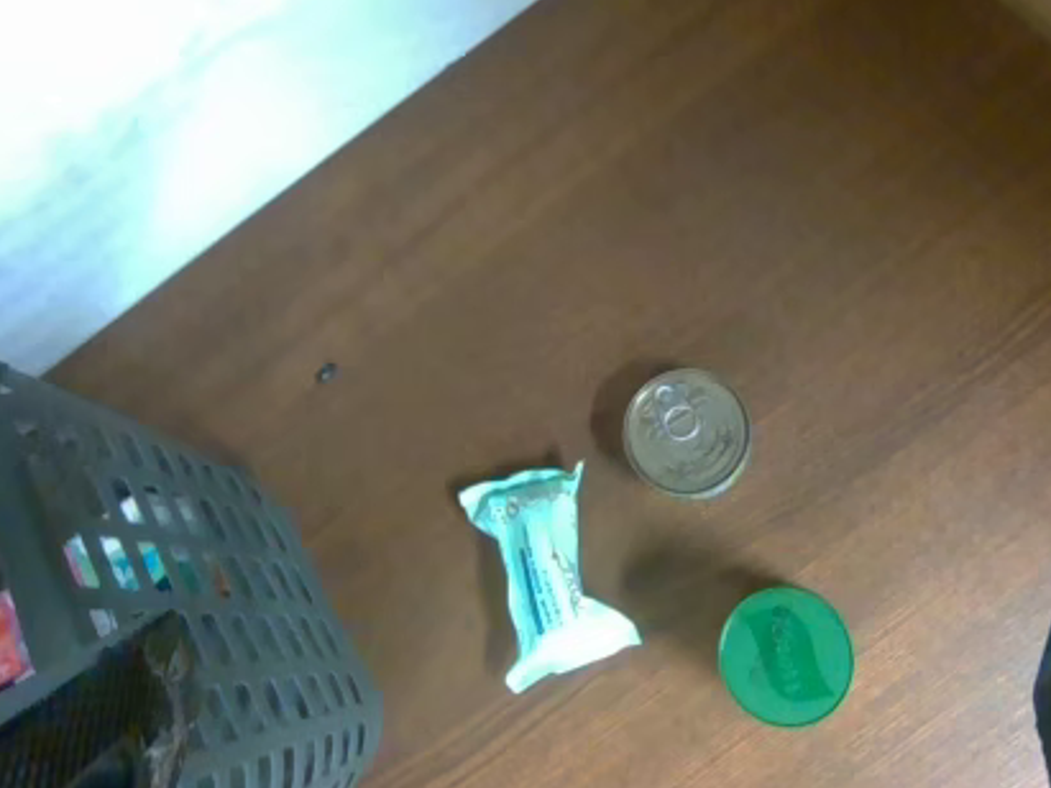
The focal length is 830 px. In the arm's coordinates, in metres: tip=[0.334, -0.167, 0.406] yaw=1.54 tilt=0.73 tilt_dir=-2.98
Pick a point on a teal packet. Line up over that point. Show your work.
Teal packet: at (574, 630)
Where the gripper would land: (735, 609)
Offset right in the picture ≈ -0.090 m
Offset up in the picture ≈ -0.013 m
Picture right, in the arm's axes = (cos(yaw), sin(yaw)) = (cos(1.54), sin(1.54)) = (0.031, 1.000)
Picture up, in the arm's axes = (-sin(yaw), cos(yaw)) = (-1.000, 0.031)
Move = offset right * picture right + offset up * picture up = -0.090 * (0.031, 1.000) + (-0.013) * (-1.000, 0.031) = (0.010, -0.090) m
Target = tip + move = (0.334, -0.167) + (0.010, -0.090) = (0.344, -0.257) m
Distance to move = sqrt(0.010^2 + (-0.090)^2) = 0.091 m
Lined up before the move (within 0.02 m)? 0.091 >= 0.02, so no
